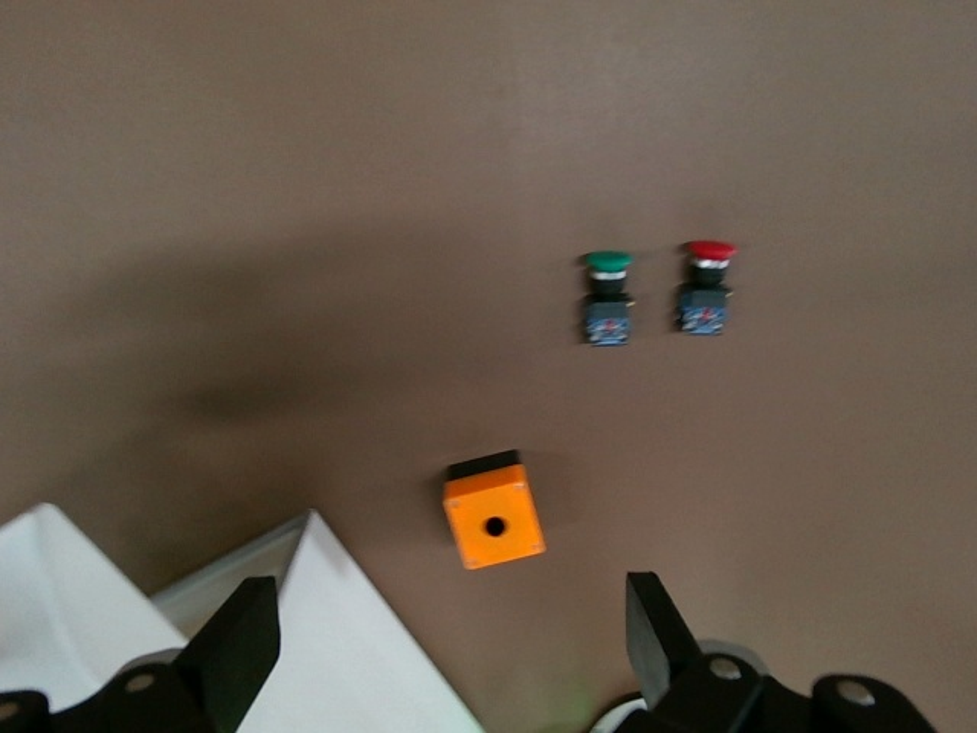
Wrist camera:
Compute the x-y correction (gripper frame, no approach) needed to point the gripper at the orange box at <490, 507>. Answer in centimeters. 1.3 centimeters to the right and 10.5 centimeters down
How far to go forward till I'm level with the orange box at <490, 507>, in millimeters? 353 millimeters
